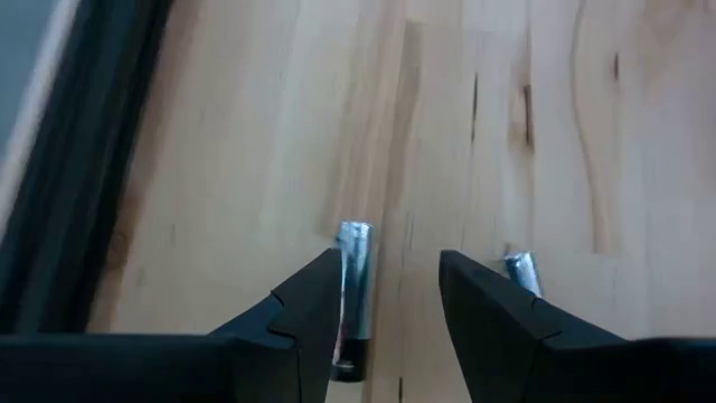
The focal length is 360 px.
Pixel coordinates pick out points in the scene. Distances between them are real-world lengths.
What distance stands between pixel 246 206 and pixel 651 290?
0.146 meters

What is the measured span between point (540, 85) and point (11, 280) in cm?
19.2

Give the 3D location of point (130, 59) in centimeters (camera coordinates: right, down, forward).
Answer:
(-8.4, -5.3, 13.0)

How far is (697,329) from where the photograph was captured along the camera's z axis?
124 mm

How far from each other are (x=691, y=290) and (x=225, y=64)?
19.1 centimetres

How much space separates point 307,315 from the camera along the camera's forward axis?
0.066 metres

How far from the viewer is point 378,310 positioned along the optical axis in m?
0.123

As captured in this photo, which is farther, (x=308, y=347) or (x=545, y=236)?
(x=545, y=236)

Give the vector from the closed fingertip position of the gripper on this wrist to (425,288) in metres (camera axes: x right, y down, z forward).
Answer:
(0.012, 0.010, 0.015)

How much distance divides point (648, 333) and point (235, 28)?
189 millimetres

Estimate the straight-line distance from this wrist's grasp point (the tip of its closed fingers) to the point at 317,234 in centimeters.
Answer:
3.3

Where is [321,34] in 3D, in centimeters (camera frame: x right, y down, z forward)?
(-1.6, -6.9, 14.5)

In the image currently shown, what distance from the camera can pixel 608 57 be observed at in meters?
0.145

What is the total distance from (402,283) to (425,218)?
24mm

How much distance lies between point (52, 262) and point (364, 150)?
10.7 centimetres

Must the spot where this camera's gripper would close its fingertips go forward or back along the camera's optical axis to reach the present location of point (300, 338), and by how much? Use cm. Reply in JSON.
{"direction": "back", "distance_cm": 4.9}

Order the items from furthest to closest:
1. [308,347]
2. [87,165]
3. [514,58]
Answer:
1. [514,58]
2. [87,165]
3. [308,347]

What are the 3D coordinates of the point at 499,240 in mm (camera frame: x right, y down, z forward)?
(49, 12, 129)

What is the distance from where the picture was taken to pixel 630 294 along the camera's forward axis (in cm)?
12.6

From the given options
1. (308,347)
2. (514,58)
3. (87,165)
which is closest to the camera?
(308,347)

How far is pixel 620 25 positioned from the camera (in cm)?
14.8

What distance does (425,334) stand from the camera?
122mm

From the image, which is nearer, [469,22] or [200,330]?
[200,330]

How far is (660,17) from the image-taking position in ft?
0.489

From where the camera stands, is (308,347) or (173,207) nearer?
(308,347)

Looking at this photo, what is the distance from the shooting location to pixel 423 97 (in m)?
0.140

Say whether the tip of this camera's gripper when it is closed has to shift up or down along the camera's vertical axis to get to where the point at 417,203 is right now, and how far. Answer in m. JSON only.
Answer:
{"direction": "up", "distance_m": 0.020}
